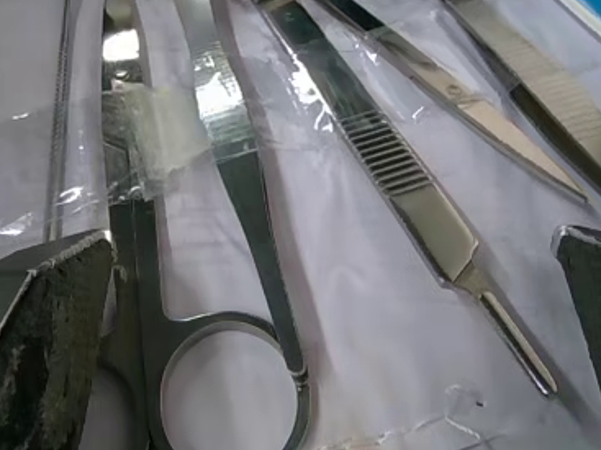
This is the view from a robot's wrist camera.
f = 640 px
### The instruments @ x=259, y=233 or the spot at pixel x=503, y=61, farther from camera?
The spot at pixel x=503, y=61.

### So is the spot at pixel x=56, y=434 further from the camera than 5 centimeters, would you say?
Yes.

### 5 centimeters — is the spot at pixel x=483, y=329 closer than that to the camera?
No.

